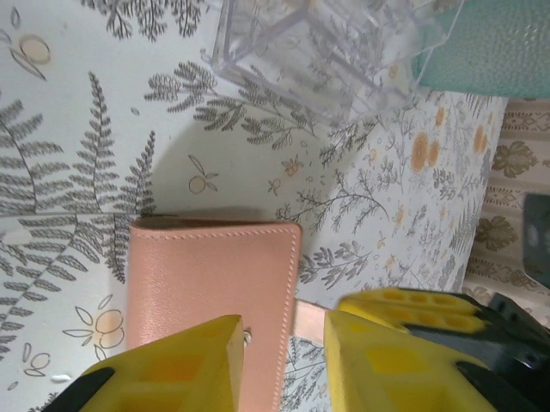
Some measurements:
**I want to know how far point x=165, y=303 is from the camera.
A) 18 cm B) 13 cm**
B

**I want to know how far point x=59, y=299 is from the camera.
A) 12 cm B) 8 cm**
A

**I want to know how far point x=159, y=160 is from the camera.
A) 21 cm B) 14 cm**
B

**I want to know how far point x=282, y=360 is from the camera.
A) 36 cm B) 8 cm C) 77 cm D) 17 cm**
D

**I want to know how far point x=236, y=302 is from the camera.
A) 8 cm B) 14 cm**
B

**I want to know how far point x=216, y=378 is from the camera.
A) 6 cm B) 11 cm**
A

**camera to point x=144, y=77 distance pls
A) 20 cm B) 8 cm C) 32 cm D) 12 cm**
D

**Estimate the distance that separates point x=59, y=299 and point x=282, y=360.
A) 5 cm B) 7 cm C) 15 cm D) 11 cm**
D

